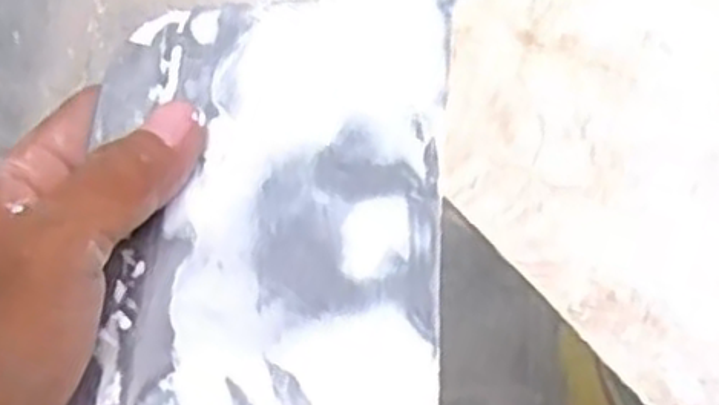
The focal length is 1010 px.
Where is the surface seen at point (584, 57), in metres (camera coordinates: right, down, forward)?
(0.109, -0.070, 0.513)

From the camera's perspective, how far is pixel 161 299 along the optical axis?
0.24 meters

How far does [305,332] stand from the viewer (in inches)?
9.36

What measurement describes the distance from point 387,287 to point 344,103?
54 mm

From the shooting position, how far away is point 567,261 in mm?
474

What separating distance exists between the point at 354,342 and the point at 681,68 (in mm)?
332

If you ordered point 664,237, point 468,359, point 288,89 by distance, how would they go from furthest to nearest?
1. point 468,359
2. point 664,237
3. point 288,89

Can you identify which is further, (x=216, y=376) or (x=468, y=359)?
(x=468, y=359)

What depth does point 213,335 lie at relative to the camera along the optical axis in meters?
0.24

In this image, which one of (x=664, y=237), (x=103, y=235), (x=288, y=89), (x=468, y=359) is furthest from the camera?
(x=468, y=359)

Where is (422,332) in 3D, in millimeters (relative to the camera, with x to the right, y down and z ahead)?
(14, 30, 235)

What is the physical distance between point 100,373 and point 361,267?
67 millimetres

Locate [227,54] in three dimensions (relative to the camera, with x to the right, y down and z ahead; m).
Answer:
(-0.037, -0.041, 0.281)

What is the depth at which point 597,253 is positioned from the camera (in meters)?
0.48

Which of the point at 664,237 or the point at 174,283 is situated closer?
the point at 174,283

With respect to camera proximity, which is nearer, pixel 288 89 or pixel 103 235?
pixel 103 235

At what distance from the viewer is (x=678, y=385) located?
0.46 meters

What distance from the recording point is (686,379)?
45.8 cm

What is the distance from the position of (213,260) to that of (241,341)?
2.3 centimetres

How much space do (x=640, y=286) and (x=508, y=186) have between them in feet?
0.24

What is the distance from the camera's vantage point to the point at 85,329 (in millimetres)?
225

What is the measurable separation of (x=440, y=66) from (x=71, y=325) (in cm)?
11.7

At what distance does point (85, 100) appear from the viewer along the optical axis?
27.8 cm
